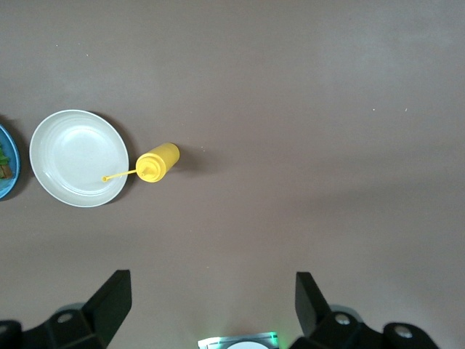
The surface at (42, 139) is 1.7 cm above the table.
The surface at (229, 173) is 0.0 cm above the table.
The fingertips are 43.0 cm off the table.
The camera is 57.5 cm above the table.
